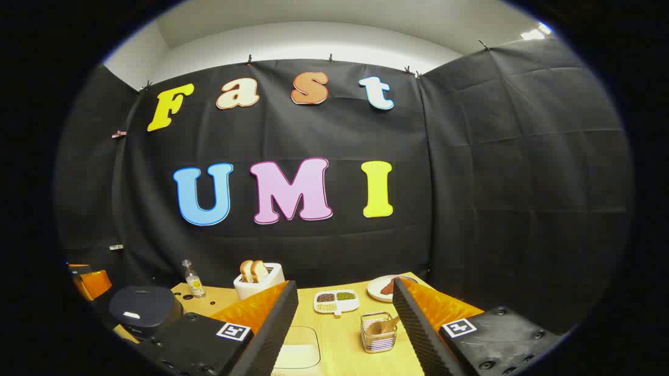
From the camera's viewpoint, the closer of the point at (210, 306) and the point at (358, 106) is the point at (210, 306).
From the camera's viewpoint, the closer of the point at (193, 261) and the point at (394, 248) is the point at (193, 261).
The point at (364, 218) has a depth from the camera of 955 mm.
In camera coordinates, the point at (456, 274) has a depth of 850 mm.
In this image, the depth of the point at (403, 209) is roughly 1021 mm.
